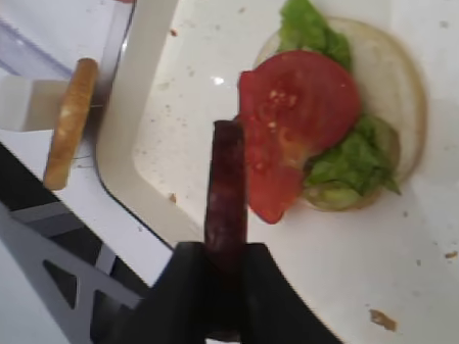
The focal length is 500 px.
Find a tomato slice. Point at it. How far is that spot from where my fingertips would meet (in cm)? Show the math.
Where the fingertips would meet: at (222, 282), depth: about 11.9 cm
Tomato slice: at (299, 99), depth: about 22.2 cm
Ahead = object depth - fingertip depth = 22.2 - 11.9 = 10.3 cm
Right of the fingertips: about 3.4 cm
Down from the fingertips: about -5.3 cm
Total distance = sqrt(ahead^2 + right^2 + down^2) = sqrt(10.3^2 + 3.4^2 + (-5.3)^2) = 12.1 cm
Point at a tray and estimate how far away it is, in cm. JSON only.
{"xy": [447, 256], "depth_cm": 22.3}
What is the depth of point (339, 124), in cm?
21.1
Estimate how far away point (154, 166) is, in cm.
32.4
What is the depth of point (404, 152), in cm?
21.6
